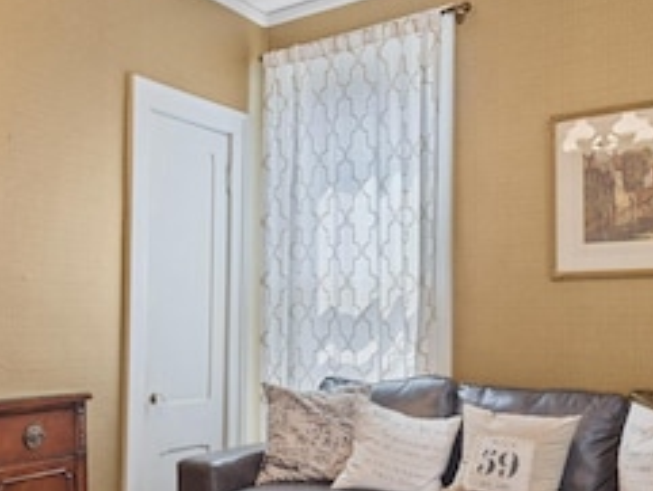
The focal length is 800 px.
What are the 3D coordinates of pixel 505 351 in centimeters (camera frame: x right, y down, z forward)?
(78, 48, 365)

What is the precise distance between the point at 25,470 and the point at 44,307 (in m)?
0.93

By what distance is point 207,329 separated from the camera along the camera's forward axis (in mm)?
3927

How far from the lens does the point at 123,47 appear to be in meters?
3.56

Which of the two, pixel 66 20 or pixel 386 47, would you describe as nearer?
pixel 66 20

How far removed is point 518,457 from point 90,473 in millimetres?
1715

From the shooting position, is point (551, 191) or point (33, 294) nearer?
point (33, 294)

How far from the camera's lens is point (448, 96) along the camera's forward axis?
388 centimetres

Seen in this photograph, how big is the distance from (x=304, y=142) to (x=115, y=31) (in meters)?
1.13

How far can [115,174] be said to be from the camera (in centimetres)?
345

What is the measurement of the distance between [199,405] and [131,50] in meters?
1.69

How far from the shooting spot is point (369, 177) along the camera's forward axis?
4010 mm

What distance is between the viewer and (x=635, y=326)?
341cm

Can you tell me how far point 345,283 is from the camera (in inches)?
157

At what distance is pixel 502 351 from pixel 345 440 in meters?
0.85

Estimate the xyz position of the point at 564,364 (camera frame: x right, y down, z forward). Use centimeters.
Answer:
(100, 52, 353)

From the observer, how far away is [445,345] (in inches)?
147

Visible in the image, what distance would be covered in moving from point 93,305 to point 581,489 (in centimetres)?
204

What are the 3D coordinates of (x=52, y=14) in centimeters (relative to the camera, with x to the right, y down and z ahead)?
(-111, -92, 322)

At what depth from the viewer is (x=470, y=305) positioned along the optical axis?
376 centimetres
